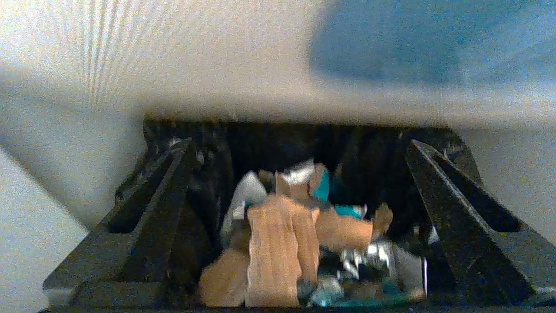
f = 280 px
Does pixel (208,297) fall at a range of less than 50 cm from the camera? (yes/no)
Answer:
yes
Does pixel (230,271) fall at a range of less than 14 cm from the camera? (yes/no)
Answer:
no
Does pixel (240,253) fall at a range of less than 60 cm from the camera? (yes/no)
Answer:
yes
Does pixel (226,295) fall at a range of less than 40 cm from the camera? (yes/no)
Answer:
yes
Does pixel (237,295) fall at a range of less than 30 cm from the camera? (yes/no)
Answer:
yes
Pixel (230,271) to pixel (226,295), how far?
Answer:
about 2.1 cm
